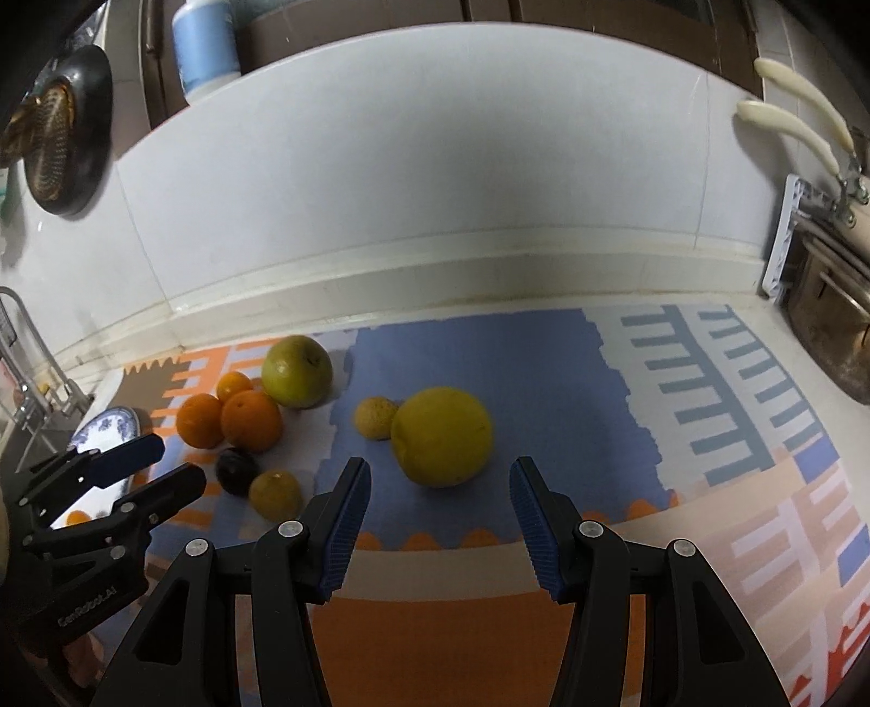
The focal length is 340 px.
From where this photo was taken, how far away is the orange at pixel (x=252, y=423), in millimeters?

Roughly 177 mm.

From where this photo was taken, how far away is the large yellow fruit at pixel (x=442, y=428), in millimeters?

Roughly 143 mm.

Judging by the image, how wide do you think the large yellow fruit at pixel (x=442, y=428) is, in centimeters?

Roughly 4.7 cm.

